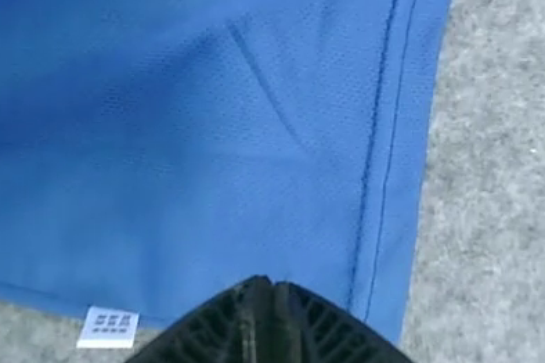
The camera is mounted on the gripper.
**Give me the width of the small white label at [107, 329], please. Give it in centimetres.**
1.5 centimetres

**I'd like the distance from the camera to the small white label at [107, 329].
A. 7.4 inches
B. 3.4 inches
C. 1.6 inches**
A

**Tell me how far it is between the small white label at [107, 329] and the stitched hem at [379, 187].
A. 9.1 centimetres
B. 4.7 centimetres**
A

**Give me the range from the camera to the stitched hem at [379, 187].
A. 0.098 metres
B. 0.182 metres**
B

